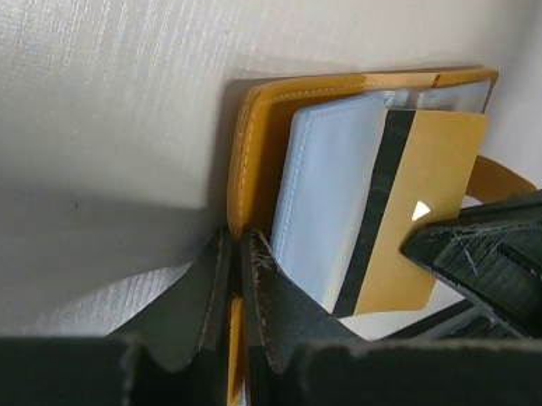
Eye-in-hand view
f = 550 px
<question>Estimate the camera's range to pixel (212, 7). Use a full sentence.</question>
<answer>From the lens, pixel (212, 7) is about 11.4 cm away.</answer>
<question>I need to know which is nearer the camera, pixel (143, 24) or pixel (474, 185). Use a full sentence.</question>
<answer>Between pixel (143, 24) and pixel (474, 185), the one closer to the camera is pixel (143, 24).</answer>
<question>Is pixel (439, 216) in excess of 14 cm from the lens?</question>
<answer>yep</answer>
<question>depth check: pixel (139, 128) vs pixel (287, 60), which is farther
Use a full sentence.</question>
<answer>Seen from the camera, of pixel (139, 128) and pixel (287, 60) the further one is pixel (287, 60).</answer>
